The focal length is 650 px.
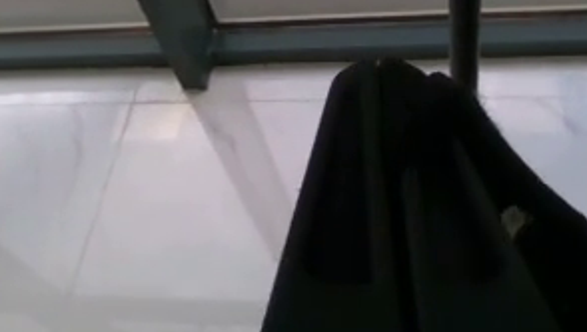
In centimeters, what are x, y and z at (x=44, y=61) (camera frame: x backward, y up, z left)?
(-130.5, 21.1, 49.0)

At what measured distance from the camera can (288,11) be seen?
1.24m

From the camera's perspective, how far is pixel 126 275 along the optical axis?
3.745ft

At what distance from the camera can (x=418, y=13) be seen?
1.24 meters

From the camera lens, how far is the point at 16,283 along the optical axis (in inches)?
45.52

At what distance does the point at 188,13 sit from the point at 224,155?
0.27 meters

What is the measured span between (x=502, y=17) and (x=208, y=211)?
0.67 meters

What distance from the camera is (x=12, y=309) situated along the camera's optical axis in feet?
3.73

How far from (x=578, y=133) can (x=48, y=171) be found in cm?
97.8

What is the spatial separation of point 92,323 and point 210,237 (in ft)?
0.76

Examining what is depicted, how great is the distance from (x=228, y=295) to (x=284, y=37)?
1.613 feet

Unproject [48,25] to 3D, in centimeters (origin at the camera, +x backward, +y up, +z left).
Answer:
(-134.2, 29.1, 49.9)

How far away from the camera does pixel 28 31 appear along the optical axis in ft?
4.42

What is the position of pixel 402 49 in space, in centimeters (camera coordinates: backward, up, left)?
(-125.5, 23.0, -21.5)

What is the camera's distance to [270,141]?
1.22 meters

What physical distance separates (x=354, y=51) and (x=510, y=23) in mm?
308

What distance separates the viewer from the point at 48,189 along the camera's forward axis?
1.23m

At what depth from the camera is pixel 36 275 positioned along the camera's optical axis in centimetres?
115.7
